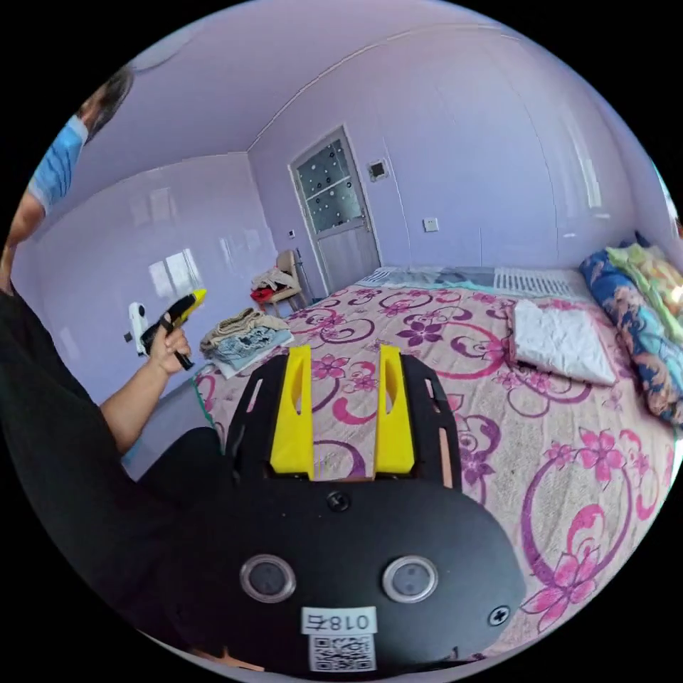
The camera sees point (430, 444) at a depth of six centimetres.
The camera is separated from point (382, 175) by one hundred fourteen centimetres.
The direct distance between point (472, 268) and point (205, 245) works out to two hundred twenty-four centimetres.
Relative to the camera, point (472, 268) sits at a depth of ninety-five centimetres.
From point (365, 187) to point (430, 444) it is one hundred seventy-two centimetres.
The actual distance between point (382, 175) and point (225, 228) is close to one hundred fifty-eight centimetres.
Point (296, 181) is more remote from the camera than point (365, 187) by thirty-seven centimetres.
